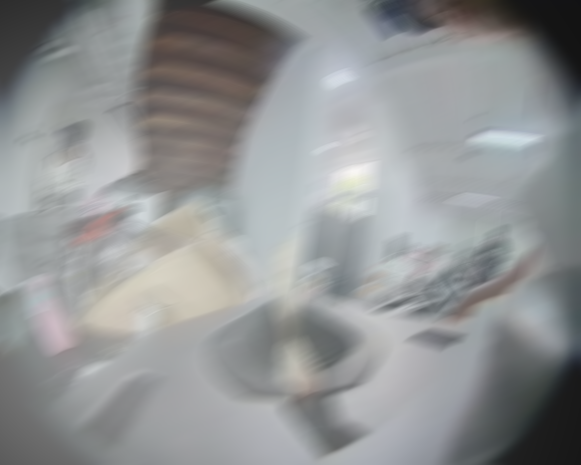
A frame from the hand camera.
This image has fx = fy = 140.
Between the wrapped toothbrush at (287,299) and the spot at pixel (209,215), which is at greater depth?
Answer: The spot at pixel (209,215).
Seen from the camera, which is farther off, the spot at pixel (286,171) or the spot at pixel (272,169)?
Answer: The spot at pixel (272,169).
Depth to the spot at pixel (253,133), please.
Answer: ~1.60 m.
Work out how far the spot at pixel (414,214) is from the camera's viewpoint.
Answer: ~4.14 m.
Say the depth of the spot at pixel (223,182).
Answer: ~2.13 m.
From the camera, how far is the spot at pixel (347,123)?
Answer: ~1.57 m.
